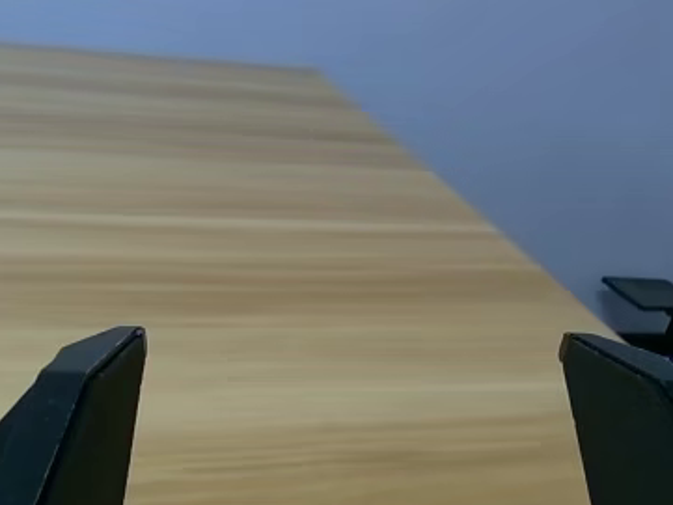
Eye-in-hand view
Quick one: depth of the spot at [664, 36]?
Options: 137.9 cm | 255.9 cm | 40.0 cm | 74.3 cm
137.9 cm
Give an estimate of the distance between the spot at [664, 36] and the spot at [88, 220].
Options: 255.7 cm | 118.9 cm | 55.3 cm
118.9 cm
In the actual world, the spot at [161, 358] is how far from the spot at [135, 109]?
Options: 41.4 cm | 85.3 cm | 20.1 cm | 175.9 cm
41.4 cm
What's the length of the vector from the spot at [657, 15] to the spot at [448, 351]?
Options: 301.4 cm | 184.9 cm | 113.4 cm
113.4 cm
Let me know the depth of the spot at [88, 220].
Options: 54.5 cm | 207.3 cm | 106.3 cm
54.5 cm
Is the spot at [448, 351] more in the foreground than the spot at [657, 15]?
Options: Yes | No
Yes
